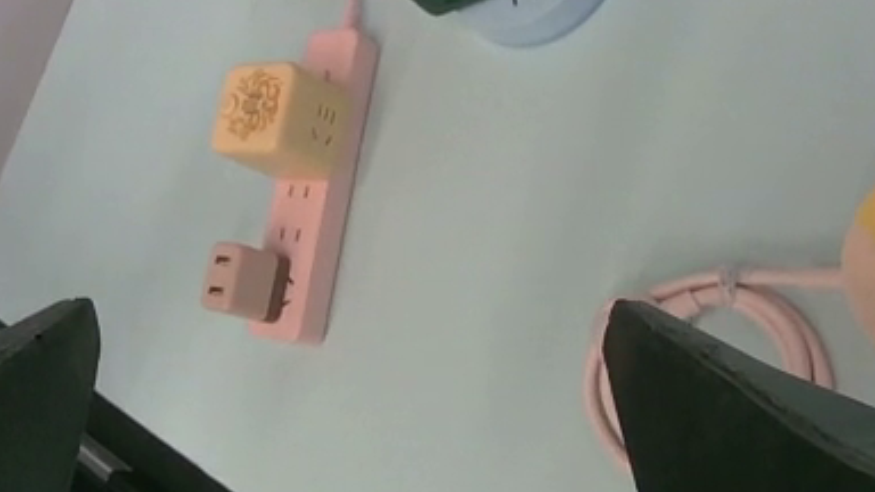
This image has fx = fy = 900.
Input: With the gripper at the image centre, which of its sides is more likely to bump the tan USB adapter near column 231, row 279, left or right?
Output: left
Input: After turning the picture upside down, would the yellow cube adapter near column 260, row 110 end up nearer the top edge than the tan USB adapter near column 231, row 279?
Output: no
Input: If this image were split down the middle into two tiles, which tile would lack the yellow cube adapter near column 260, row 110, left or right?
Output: right
